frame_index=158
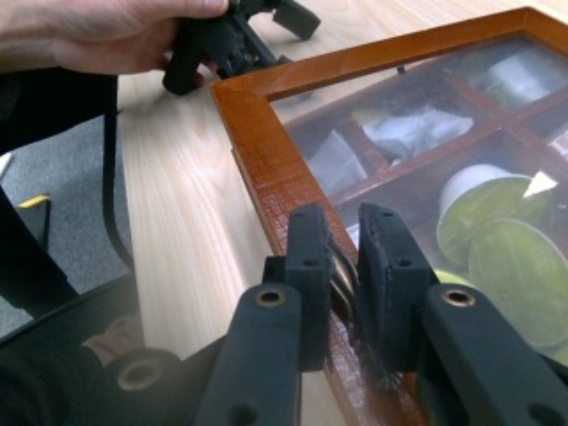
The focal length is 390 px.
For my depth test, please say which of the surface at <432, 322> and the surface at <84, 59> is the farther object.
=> The surface at <84, 59>
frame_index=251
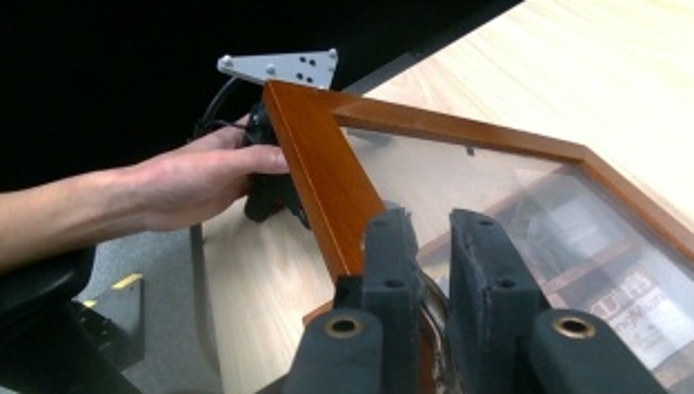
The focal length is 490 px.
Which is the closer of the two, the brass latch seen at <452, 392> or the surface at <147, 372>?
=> The brass latch seen at <452, 392>
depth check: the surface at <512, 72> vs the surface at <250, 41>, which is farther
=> The surface at <250, 41>
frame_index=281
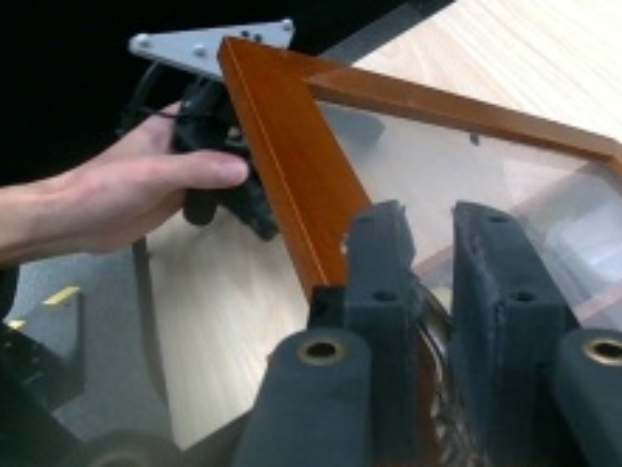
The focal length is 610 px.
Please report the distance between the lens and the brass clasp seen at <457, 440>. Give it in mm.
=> 95 millimetres
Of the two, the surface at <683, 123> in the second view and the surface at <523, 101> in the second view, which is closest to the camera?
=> The surface at <683, 123> in the second view
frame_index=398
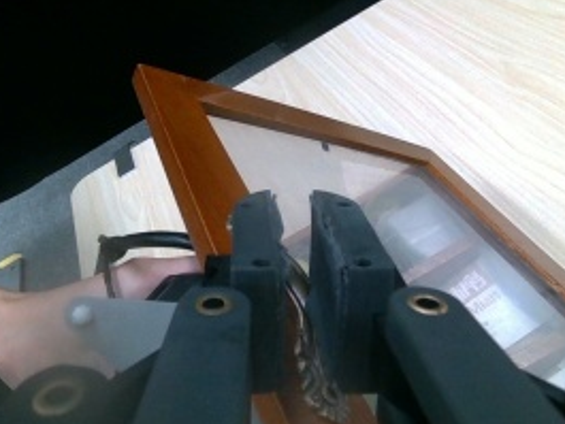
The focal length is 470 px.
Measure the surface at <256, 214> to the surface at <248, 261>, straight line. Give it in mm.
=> 22 millimetres
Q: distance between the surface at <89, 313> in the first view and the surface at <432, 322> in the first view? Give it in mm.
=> 431 millimetres
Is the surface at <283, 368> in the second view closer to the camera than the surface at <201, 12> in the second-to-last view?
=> Yes
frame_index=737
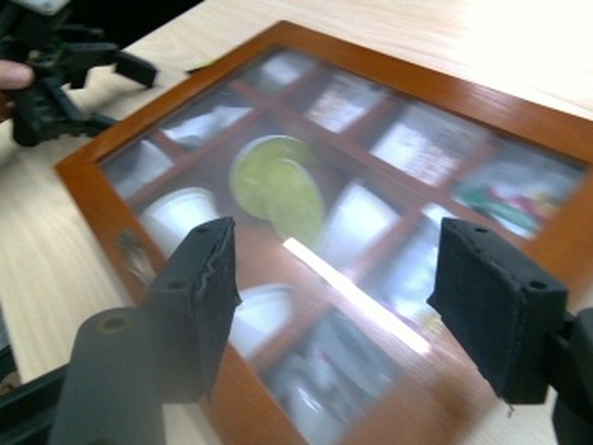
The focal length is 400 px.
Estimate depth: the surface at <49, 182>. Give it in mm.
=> 362 millimetres
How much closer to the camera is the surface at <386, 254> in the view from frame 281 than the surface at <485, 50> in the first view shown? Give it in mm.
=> 132 millimetres
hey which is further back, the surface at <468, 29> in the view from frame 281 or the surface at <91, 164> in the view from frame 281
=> The surface at <468, 29> in the view from frame 281
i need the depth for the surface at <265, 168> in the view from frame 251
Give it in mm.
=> 358 millimetres
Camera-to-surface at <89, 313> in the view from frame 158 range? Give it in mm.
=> 420 millimetres
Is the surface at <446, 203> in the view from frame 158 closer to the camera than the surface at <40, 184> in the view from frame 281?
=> Yes
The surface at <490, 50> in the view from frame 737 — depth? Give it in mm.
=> 318 millimetres
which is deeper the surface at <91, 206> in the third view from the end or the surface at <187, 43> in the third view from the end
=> The surface at <91, 206> in the third view from the end
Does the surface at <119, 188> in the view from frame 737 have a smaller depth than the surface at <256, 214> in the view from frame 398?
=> No
